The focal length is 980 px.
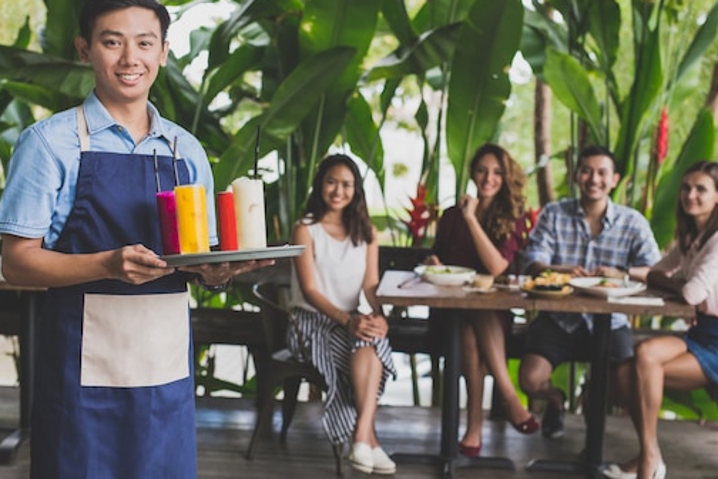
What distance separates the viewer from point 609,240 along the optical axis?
381cm

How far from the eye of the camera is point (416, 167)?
6041mm

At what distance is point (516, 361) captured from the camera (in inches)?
171

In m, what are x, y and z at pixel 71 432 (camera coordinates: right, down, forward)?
(-0.50, 0.34, 1.72)

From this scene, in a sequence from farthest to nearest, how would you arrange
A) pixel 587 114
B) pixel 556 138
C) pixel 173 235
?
pixel 556 138 → pixel 587 114 → pixel 173 235

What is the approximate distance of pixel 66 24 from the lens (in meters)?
4.03

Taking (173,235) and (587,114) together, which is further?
(587,114)

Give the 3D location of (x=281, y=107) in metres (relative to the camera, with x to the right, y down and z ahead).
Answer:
(-0.30, -0.52, 3.86)

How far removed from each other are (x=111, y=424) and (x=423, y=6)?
313 centimetres

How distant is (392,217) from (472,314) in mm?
1189

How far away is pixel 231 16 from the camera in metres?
3.84

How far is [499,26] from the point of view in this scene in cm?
379

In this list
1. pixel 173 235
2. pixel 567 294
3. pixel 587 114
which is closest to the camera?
pixel 173 235

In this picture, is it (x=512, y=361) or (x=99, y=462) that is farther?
(x=512, y=361)

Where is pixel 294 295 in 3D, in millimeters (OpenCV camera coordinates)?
(-243, 211, 3670)

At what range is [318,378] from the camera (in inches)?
140

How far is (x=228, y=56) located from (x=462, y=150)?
3.44 feet

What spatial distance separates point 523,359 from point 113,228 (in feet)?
7.54

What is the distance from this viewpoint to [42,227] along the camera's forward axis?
1652mm

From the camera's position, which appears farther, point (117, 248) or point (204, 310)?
point (204, 310)

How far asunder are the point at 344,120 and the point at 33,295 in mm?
1456

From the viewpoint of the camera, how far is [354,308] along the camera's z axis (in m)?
3.68

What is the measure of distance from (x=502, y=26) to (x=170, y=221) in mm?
2433
